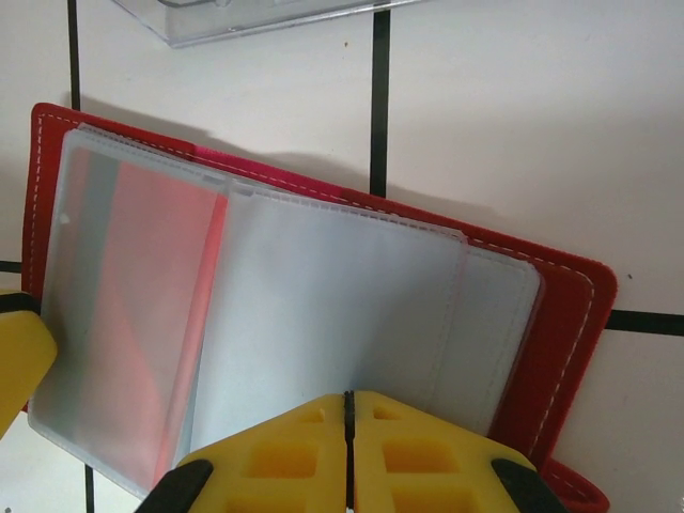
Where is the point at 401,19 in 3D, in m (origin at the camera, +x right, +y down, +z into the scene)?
(0.013, -0.053, 0.092)

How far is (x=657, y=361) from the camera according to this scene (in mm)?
79

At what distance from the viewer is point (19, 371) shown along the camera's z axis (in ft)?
0.349

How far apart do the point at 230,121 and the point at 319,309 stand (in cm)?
5.6

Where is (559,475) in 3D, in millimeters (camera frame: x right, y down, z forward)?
(45, 44, 86)

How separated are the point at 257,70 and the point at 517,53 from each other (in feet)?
0.202

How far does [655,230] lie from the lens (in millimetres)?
78

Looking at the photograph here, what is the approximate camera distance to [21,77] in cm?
14.0

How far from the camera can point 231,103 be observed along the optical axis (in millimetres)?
110

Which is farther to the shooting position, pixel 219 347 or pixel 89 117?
pixel 89 117

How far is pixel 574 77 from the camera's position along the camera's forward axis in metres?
0.081

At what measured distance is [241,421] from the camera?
0.102 metres

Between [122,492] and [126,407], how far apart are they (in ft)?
0.141

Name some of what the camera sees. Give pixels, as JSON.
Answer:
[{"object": "clear sleeve", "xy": [321, 298]}]

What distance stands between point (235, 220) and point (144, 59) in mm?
62

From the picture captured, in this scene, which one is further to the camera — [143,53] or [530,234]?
[143,53]

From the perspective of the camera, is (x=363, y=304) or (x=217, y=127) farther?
(x=217, y=127)

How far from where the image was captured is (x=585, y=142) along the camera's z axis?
0.081 meters
